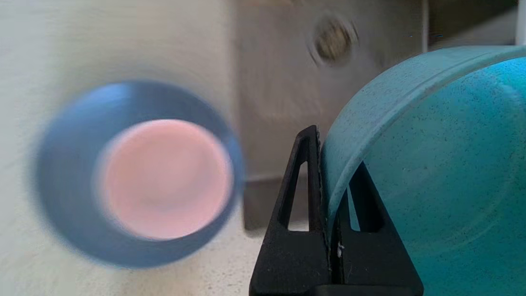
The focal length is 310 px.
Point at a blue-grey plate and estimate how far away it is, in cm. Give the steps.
Position in the image: (64, 177)
Edges: (55, 230), (222, 118)
Apparent span = √((222 - 55)² + (230 - 118)²) = 201 px
Real span ≈ 20.0 cm
Depth = focal length × real span / apparent span = 310 × 20.0 / 201 = 30.8 cm
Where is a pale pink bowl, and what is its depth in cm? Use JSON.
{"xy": [165, 178], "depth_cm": 33.3}
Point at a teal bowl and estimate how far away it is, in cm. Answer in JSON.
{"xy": [461, 191], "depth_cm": 16.9}
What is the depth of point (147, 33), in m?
0.328
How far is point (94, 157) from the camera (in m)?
0.318
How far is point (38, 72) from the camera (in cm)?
30.1
